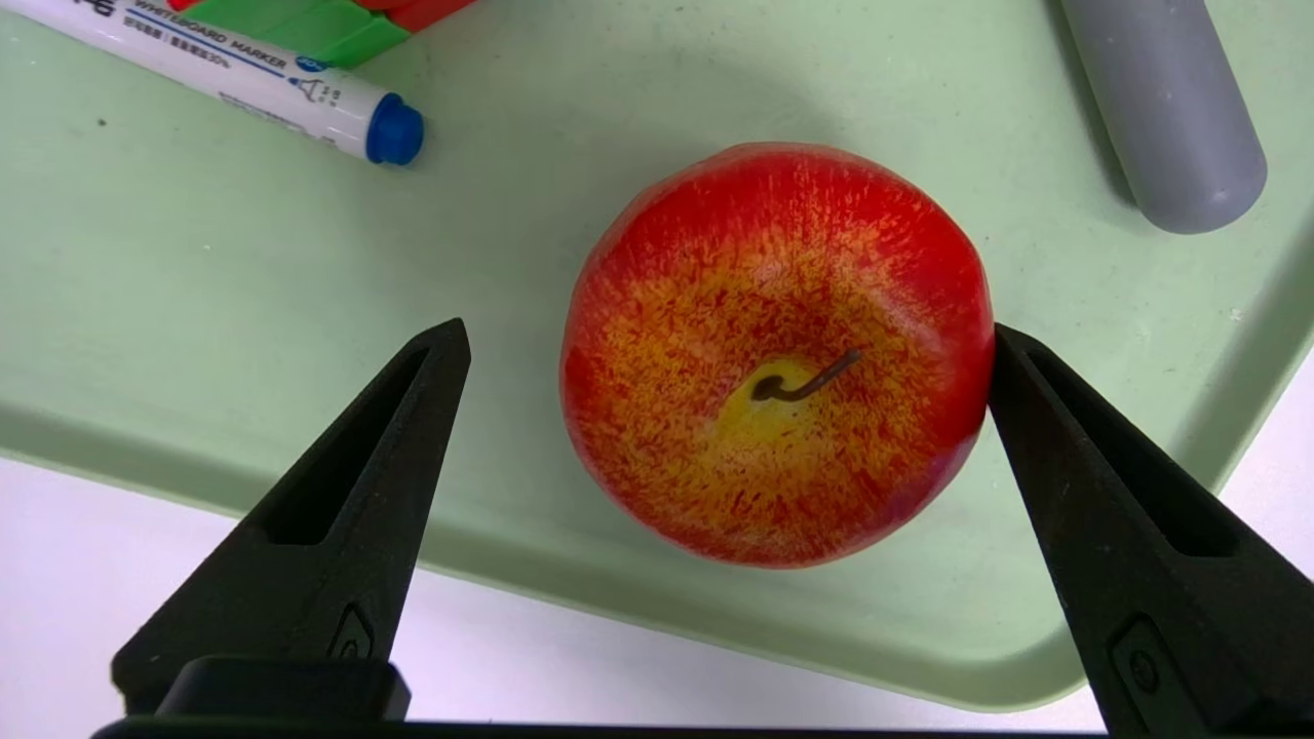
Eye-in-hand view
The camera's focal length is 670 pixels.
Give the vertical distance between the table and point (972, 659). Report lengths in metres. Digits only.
0.000
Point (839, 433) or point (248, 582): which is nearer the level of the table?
point (839, 433)
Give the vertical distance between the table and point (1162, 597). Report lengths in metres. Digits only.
0.108
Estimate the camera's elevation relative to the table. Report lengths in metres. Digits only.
0.167
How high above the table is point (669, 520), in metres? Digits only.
0.065
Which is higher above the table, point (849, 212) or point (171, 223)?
point (849, 212)
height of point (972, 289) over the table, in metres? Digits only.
0.066
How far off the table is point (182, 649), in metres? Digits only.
0.116
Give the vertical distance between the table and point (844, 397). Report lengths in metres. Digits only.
0.068
